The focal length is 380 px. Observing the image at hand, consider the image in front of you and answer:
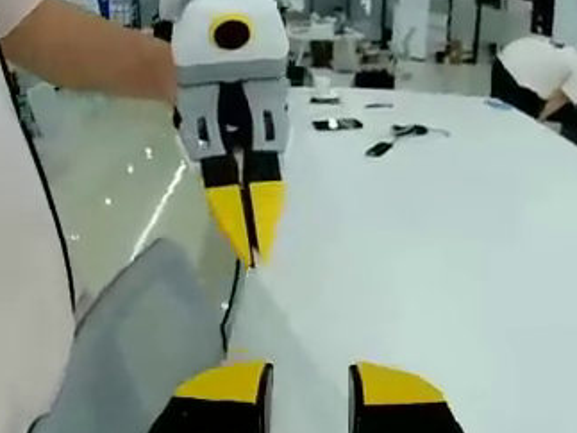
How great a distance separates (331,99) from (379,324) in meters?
1.22

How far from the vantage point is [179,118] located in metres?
0.25

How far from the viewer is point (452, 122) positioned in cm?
129.9

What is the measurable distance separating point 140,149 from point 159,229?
1.59 meters

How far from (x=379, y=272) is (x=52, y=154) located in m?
3.99

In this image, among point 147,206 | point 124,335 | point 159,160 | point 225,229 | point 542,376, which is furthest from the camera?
point 159,160

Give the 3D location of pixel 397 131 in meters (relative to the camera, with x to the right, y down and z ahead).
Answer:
(0.354, -0.273, 1.169)

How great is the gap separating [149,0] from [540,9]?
5930 mm

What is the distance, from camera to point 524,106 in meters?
2.05

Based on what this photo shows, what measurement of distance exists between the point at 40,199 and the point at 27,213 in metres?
0.02

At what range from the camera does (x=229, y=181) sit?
0.22m

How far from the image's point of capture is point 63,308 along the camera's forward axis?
26.3 centimetres

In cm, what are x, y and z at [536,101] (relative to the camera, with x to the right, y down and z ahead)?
(162.8, -72.8, 200.0)

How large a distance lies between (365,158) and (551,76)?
1913 millimetres

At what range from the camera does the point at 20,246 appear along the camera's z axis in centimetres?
21.6

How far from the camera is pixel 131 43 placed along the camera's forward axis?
344mm

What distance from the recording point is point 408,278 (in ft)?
1.89

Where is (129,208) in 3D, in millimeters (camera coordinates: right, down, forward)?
(-1217, -44, 2712)

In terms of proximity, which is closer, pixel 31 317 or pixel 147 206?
pixel 31 317

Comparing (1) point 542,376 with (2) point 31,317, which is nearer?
(2) point 31,317

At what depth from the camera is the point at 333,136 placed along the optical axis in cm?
113.0

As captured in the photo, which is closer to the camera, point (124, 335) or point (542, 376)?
point (124, 335)

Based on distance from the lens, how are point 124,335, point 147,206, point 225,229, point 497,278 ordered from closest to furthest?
point 225,229 < point 124,335 < point 497,278 < point 147,206
